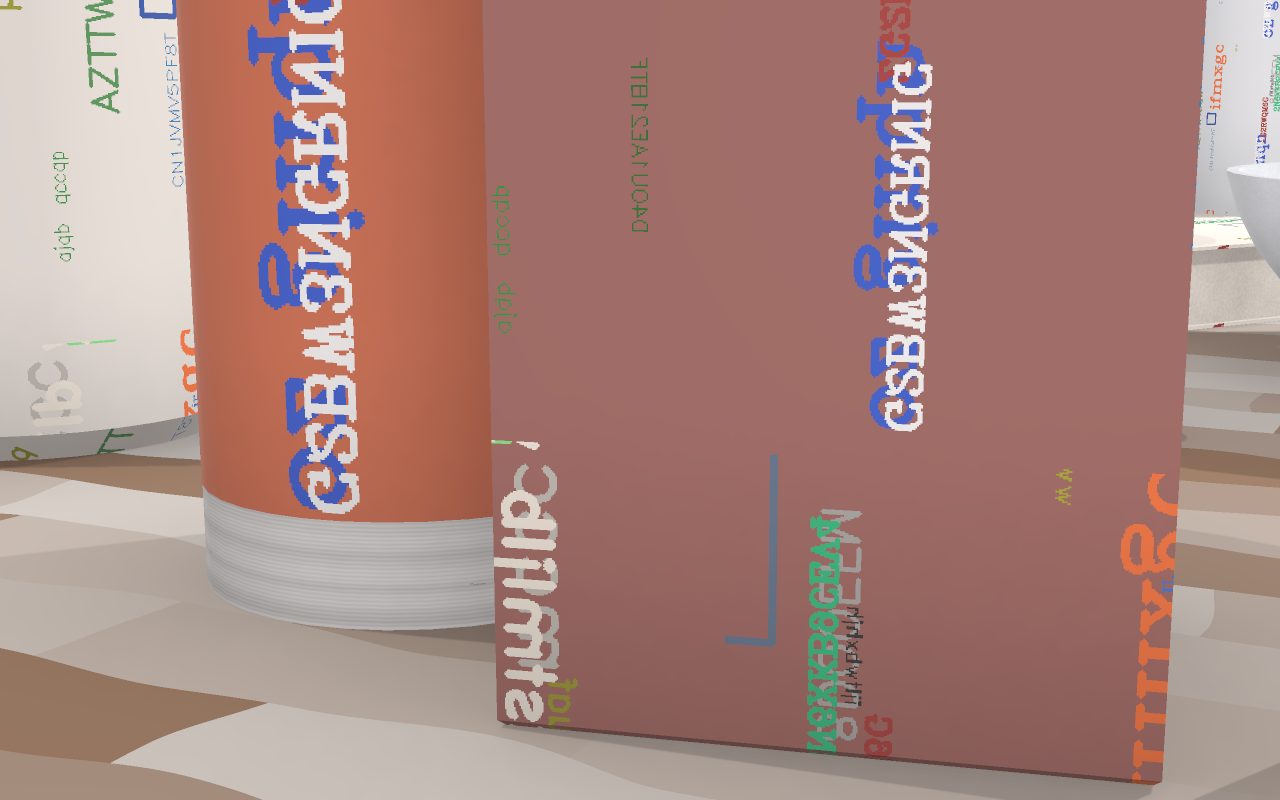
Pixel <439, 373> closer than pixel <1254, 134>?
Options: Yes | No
Yes
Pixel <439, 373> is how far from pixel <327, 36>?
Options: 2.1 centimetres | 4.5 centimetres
4.5 centimetres
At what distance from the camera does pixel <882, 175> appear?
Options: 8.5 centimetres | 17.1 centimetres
17.1 centimetres
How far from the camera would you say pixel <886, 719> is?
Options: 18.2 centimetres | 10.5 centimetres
18.2 centimetres
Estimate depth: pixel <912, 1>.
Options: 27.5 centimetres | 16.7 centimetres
16.7 centimetres
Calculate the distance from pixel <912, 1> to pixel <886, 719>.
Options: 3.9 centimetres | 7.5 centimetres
7.5 centimetres
